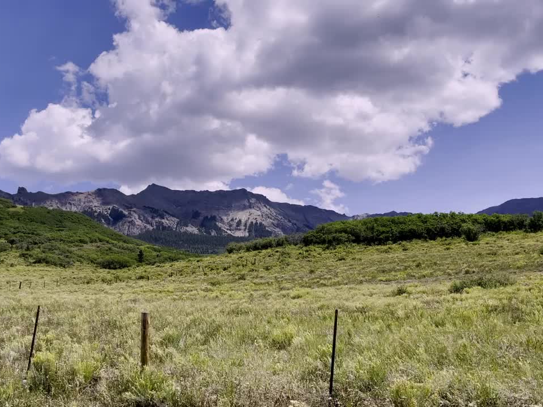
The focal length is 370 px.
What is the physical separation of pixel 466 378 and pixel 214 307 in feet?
43.6

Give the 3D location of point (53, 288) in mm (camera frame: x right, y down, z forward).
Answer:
(-23774, 9258, 38838)

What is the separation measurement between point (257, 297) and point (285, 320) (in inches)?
424

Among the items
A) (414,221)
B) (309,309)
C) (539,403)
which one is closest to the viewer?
(539,403)

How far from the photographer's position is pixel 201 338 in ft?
34.0

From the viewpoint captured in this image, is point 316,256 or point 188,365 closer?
point 188,365

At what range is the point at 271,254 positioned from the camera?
205 feet

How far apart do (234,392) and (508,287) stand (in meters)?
17.7

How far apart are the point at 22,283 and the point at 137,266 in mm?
30892

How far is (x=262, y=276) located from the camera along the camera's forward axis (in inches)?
1603

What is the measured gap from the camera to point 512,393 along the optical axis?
5438mm

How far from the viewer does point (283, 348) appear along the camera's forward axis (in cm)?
944

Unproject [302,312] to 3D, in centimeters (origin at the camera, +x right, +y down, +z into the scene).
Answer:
(123, 439, 1473)

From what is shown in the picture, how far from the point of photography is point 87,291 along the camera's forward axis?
1339 inches

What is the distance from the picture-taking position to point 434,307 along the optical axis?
1413cm

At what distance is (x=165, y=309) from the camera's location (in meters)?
16.9

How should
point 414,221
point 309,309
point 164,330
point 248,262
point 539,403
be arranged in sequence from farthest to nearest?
point 414,221, point 248,262, point 309,309, point 164,330, point 539,403

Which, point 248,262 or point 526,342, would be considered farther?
point 248,262

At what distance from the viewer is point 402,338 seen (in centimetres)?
898

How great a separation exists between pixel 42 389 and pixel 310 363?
16.7 ft

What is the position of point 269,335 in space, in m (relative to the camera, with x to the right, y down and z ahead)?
(-0.07, 3.73, 10.34)

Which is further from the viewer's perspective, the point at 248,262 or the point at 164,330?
the point at 248,262

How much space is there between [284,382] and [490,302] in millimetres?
10702
